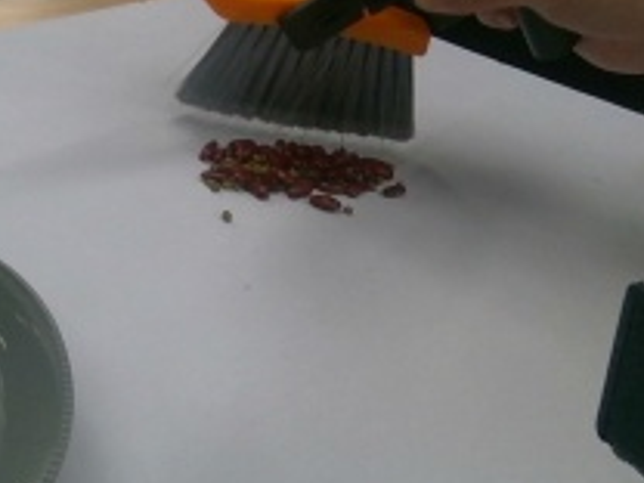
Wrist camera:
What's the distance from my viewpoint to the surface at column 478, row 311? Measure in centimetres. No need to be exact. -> 32 centimetres from the camera.
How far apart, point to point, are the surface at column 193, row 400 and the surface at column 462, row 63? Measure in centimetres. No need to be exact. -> They're about 46 centimetres apart.
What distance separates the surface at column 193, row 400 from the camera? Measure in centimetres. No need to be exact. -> I'd estimate 23 centimetres.
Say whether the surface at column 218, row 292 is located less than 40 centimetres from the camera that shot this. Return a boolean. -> True
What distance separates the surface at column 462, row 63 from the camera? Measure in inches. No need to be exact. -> Somewhere near 24 inches.
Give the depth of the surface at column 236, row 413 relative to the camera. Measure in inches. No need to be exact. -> Its depth is about 9 inches.
